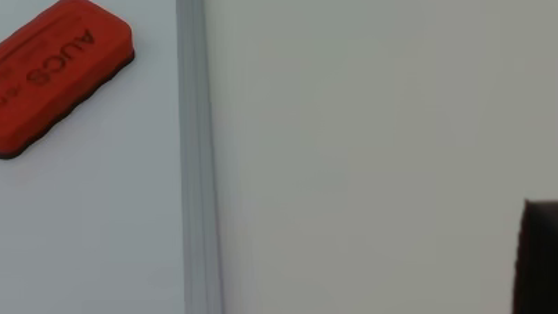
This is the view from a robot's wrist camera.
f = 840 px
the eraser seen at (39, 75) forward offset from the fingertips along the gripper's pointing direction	30.5cm
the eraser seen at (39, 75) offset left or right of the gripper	6.4cm to the left
